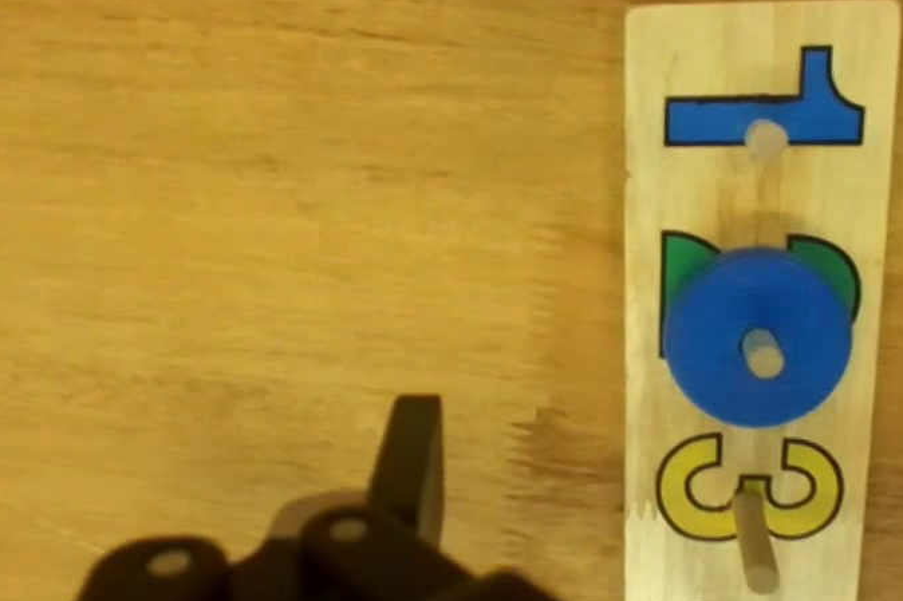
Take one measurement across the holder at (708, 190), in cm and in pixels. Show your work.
Physical size ≈ 5.5 cm
Edges: (624, 326), (879, 328)
Size in the image = sqrt((879 - 624)^2 + (328 - 326)^2) = 255 px
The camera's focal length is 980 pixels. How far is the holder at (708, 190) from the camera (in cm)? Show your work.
Distance from the camera = focal length * physical size / size in the image = 980 * 5.5 / 255 = 21.1 cm
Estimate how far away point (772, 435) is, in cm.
22.2
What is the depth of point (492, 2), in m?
0.21
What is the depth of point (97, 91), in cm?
22.0
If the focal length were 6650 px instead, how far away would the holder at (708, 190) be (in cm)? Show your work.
Distance from the camera = focal length * physical size / size in the image = 6650 * 5.5 / 255 = 143.4 cm
